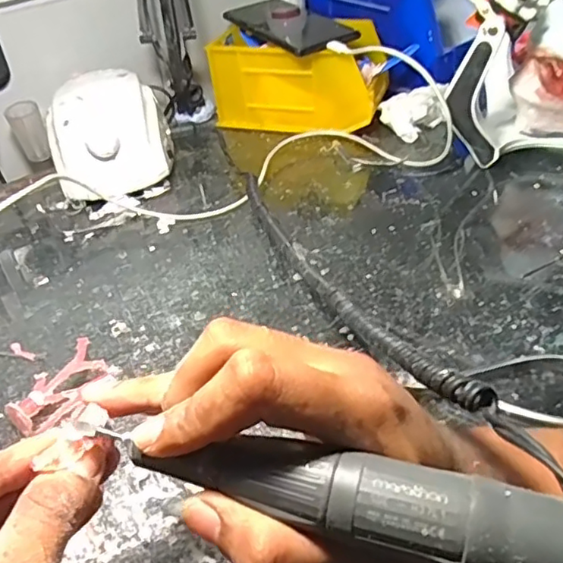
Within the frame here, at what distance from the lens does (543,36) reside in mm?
485

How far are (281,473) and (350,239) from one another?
1.024 feet

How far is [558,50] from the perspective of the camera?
0.481 m

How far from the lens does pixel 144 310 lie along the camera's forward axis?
428 mm

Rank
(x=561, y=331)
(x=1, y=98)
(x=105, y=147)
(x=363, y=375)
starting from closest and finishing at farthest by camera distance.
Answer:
(x=363, y=375)
(x=561, y=331)
(x=105, y=147)
(x=1, y=98)

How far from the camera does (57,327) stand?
16.63 inches

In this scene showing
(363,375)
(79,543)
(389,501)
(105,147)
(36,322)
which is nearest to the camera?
(389,501)

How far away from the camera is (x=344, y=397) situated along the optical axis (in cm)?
18.7

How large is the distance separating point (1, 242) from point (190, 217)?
0.162m

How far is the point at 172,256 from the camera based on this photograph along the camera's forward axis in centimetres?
47.8

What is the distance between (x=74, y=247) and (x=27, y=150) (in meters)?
0.150

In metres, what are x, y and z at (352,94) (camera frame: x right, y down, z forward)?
(0.069, -0.183, 0.582)

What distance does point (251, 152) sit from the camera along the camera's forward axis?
60.6 cm

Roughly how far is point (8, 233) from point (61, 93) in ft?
0.464

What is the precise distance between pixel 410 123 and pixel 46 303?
0.379 m

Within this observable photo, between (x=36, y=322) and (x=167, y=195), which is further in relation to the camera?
(x=167, y=195)

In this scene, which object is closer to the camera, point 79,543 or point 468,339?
point 79,543

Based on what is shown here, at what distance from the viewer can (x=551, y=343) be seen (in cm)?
37.5

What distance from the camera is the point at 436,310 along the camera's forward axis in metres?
0.404

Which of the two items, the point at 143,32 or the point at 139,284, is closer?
the point at 139,284

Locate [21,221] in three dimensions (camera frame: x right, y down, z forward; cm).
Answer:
(-23.2, -5.4, 53.2)

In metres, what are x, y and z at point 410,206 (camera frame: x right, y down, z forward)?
(0.109, -0.063, 0.504)

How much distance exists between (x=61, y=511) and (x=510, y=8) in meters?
0.457
